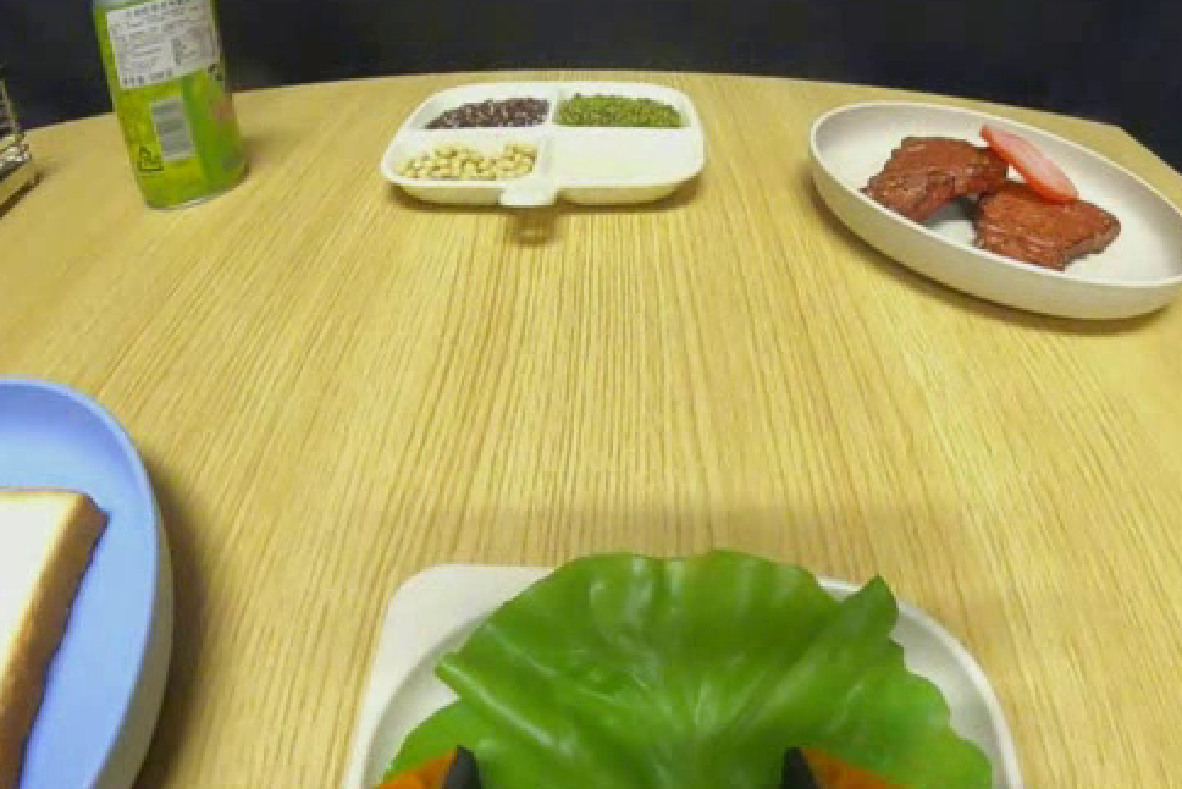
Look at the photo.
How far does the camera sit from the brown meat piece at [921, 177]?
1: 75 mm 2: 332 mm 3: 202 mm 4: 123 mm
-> 2
